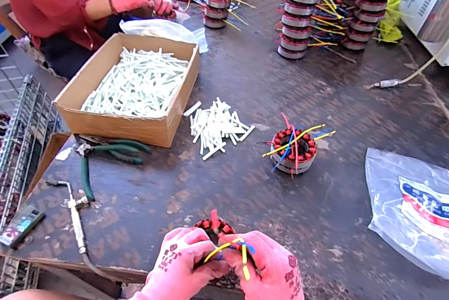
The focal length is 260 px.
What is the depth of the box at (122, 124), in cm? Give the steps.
Endpoints: (54, 99), (181, 119)
True size ≈ 32.5 cm
Apparent size = √((181 − 54)² + (119 − 99)²) = 129 px
Depth = focal length × true size ÷ apparent size = 260 × 32.5 ÷ 129 = 65.5 cm
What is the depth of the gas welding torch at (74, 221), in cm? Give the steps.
Endpoints: (51, 181), (85, 252)
True size ≈ 14.3 cm
Apparent size = √((85 − 51)² + (252 − 181)²) = 79 px
Depth = focal length × true size ÷ apparent size = 260 × 14.3 ÷ 79 = 47.1 cm
